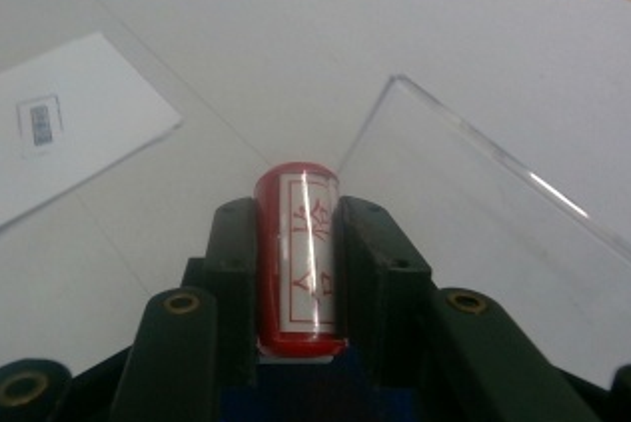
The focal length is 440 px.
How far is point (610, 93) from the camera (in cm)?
27.0
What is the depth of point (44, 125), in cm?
24.9
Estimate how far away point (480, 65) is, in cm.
28.1
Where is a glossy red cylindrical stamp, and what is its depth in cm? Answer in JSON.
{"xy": [296, 193], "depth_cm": 9.8}
